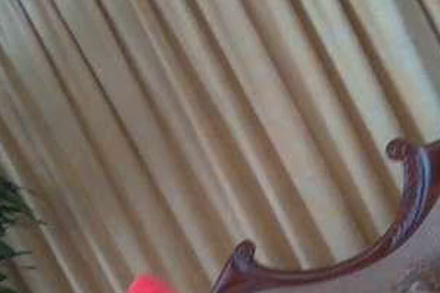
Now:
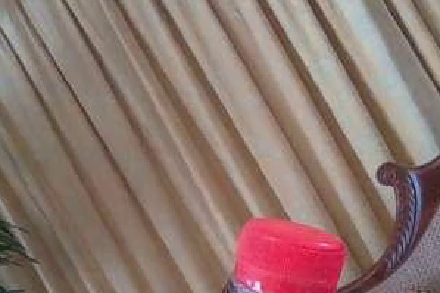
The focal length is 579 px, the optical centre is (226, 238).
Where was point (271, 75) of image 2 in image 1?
[284, 44]
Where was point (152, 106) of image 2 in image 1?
[162, 71]
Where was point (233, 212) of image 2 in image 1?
[240, 179]
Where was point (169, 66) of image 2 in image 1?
[181, 31]
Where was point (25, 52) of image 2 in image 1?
[36, 11]
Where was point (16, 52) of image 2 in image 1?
[27, 11]
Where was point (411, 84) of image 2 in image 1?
[425, 58]
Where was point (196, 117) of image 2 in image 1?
[207, 83]
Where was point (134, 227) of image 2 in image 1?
[142, 192]
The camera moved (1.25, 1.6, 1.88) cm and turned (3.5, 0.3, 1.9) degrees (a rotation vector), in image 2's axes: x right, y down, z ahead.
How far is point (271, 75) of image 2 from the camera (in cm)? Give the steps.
In image 1: (284, 44)
Lens distortion: small
With the camera's turn undone = (284, 44) rotated by (-3.5, -0.3, -1.9) degrees = (274, 81)
Disparity in y = 81 - 75 = 6 px, too small to triangulate
Depth by eye ≈ 214.8 cm
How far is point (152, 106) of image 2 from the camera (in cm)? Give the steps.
In image 1: (162, 71)
Lens distortion: small
With the camera's turn undone = (162, 71) rotated by (-3.5, -0.3, -1.9) degrees = (155, 111)
Disparity in y = 111 - 106 = 5 px, too small to triangulate
Depth by eye ≈ 232.4 cm
